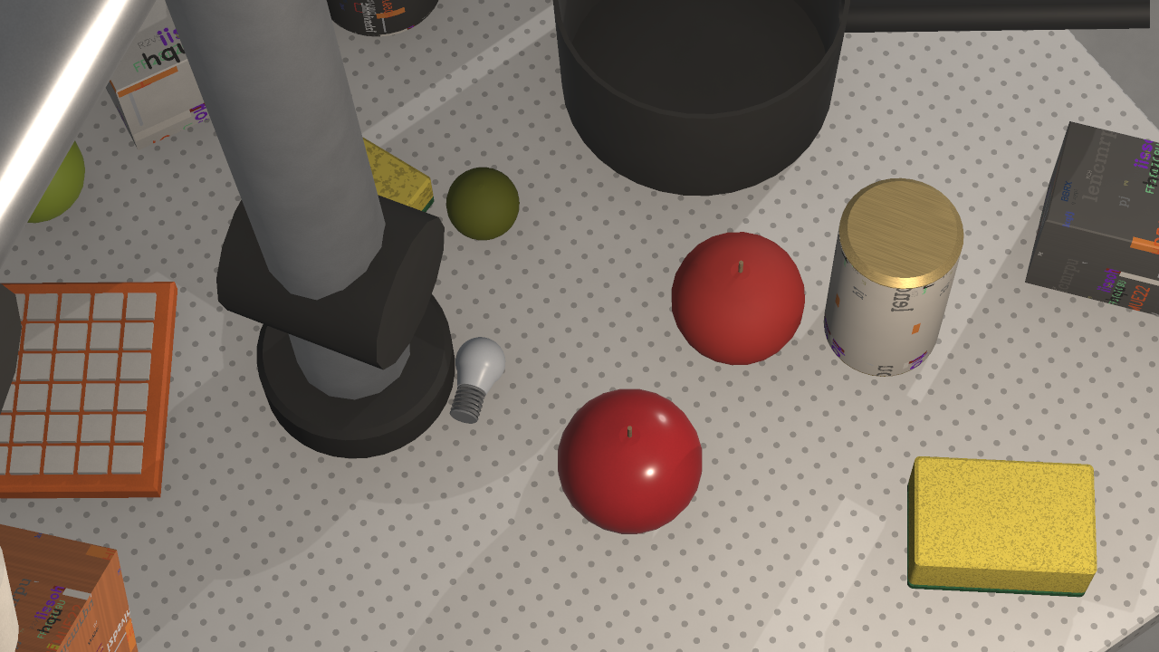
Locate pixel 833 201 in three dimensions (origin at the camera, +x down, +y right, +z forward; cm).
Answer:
(-7.4, 15.0, 139.8)

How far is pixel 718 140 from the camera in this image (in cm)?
133.9

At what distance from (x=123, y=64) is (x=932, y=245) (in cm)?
47.8

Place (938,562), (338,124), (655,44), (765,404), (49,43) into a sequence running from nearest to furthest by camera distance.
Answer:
(49,43), (338,124), (938,562), (765,404), (655,44)

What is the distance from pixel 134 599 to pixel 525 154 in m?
0.350

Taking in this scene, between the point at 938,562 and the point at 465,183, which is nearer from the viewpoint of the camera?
the point at 938,562

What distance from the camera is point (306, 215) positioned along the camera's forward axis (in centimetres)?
110.7

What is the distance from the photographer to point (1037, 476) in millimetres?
1278

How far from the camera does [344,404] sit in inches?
51.61

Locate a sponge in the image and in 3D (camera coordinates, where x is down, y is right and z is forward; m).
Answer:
(1000, 526), at (0.107, 0.226, 1.266)

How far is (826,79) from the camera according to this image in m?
1.354

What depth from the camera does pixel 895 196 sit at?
126.1 centimetres

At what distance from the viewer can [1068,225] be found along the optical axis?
130.1 cm

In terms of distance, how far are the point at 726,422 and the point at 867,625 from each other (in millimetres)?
141

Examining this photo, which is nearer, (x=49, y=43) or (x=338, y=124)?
(x=49, y=43)

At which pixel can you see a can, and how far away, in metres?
(892, 275), 1.241 metres

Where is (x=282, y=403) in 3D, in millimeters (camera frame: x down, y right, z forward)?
(43, -165, 1312)

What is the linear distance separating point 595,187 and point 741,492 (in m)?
0.210

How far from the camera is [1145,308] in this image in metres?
1.357
